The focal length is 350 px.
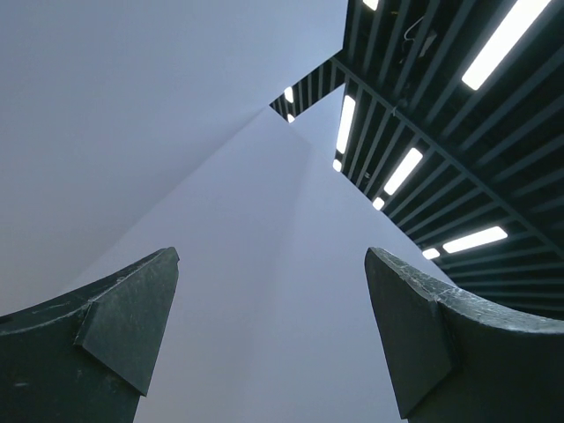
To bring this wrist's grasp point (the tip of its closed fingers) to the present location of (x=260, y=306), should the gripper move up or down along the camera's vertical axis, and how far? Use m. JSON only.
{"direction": "down", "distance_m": 0.210}

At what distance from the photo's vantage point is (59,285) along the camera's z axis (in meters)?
0.900

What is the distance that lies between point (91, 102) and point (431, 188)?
324.6 cm

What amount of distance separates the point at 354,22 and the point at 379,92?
54.0cm

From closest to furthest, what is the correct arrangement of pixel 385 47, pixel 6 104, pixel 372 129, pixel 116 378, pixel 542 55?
1. pixel 116 378
2. pixel 6 104
3. pixel 542 55
4. pixel 385 47
5. pixel 372 129

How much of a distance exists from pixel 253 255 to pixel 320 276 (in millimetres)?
181

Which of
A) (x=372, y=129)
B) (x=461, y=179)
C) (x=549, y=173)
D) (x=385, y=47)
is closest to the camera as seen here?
(x=549, y=173)

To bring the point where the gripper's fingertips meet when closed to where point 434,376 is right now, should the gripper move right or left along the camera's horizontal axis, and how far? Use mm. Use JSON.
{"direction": "right", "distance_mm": 43}

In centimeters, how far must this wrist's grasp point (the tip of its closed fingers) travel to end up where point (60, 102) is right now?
53.7

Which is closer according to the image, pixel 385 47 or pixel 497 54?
pixel 497 54

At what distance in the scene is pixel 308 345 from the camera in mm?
836

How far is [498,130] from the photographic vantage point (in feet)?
7.045

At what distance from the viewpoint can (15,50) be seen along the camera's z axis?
1.400 feet

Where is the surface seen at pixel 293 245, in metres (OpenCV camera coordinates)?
(0.024, 0.075, 0.895)

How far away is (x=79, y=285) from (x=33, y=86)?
61.3 centimetres

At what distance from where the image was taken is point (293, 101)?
4.067 m

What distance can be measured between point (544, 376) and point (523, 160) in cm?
258.6

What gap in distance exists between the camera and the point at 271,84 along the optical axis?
2.953 feet

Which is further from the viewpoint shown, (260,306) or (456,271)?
(456,271)

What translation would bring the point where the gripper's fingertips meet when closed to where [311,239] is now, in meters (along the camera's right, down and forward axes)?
(0.075, 0.043, 0.744)

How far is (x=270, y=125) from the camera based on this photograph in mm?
978

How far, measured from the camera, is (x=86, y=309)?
0.083m

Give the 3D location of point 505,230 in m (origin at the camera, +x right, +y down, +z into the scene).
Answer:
(1.861, 0.118, 2.879)

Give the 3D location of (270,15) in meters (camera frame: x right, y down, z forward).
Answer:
(-0.029, -0.405, 0.688)

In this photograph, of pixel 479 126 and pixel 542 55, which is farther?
pixel 479 126

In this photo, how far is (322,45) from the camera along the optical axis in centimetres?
92.5

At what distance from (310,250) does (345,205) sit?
0.487ft
